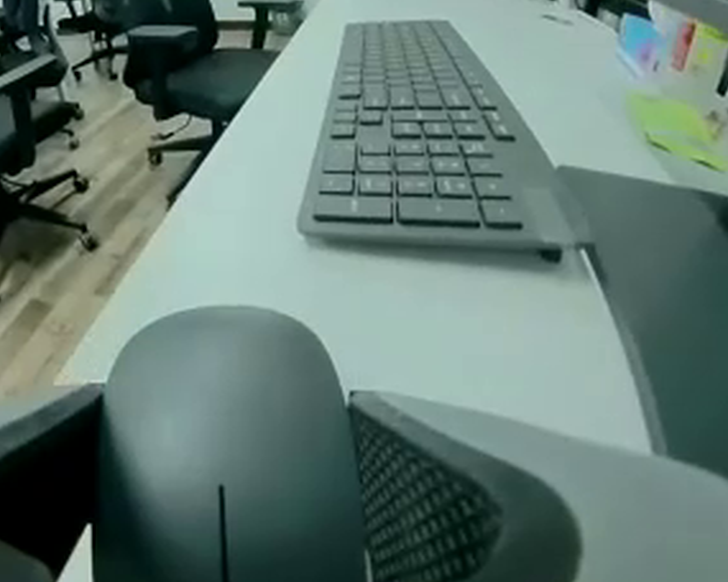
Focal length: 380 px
**Question:** If I'm looking through this camera, how far away is point (364, 481)? Roughly is fine. Reply in plain English.
**Answer:** Point (364, 481) sits about 94 mm away.

**Question:** Along the viewing direction, how far away is point (103, 70)? Roughly is fine. Reply in plain English.
**Answer:** Depth: 2146 mm.

**Question:** How far off is point (420, 396) from whoever took this picture? Roughly is fine. Reply in plain English.
**Answer:** Close to 142 mm.

**Question:** What's the difference between how far point (448, 215) is and how far point (192, 320) is from the camera? Roughly is fine. Reply in plain English.
**Answer:** 84 mm, approximately.

**Question:** Work out which of point (305, 82) and point (88, 220) is closer to the camera. Reply in plain English.
**Answer:** Closer: point (305, 82)

**Question:** Tell me the distance between point (305, 82) and point (192, 320). Roughly is fine. Reply in plain English.
**Answer:** Looks like 296 mm.

